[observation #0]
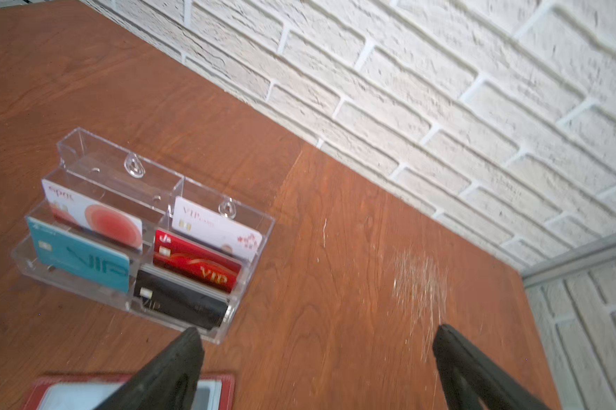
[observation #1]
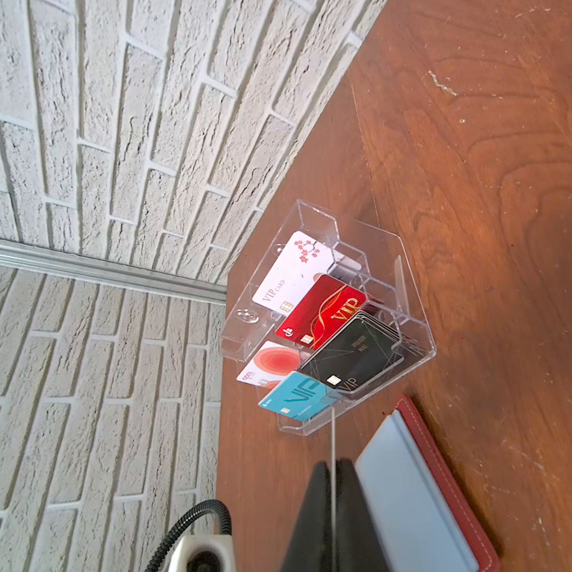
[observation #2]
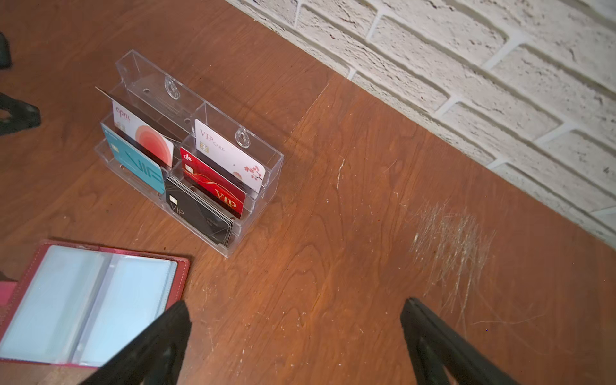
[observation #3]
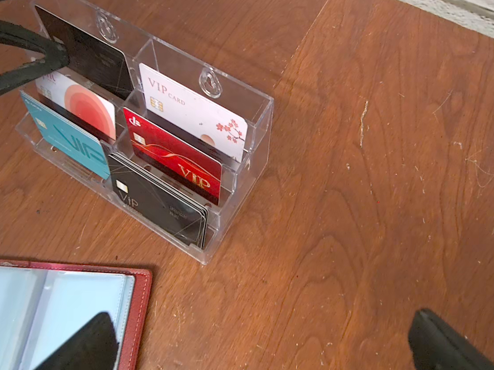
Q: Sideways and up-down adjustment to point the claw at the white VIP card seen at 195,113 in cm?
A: Left: 4.3 centimetres; up: 2.0 centimetres.
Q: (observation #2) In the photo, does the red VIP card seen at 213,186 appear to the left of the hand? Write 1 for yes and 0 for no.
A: 1
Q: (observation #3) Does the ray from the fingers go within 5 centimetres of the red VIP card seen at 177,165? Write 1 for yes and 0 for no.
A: 0
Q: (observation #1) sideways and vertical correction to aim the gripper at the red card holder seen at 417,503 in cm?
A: Right: 5.6 centimetres; down: 12.3 centimetres.
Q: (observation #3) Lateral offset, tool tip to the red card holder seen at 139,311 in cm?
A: Left: 9.2 centimetres.
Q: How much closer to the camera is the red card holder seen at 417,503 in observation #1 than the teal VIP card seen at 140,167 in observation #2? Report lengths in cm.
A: 4.6 centimetres.
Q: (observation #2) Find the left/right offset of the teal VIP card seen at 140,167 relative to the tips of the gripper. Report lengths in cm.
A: Left: 18.2 centimetres.
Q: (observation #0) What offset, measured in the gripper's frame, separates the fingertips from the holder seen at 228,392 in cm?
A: Left: 8.8 centimetres; down: 18.0 centimetres; forward: 7.3 centimetres.
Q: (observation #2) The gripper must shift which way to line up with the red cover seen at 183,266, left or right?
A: Left.
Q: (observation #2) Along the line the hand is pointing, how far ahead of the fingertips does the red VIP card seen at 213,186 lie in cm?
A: 15.7 centimetres.
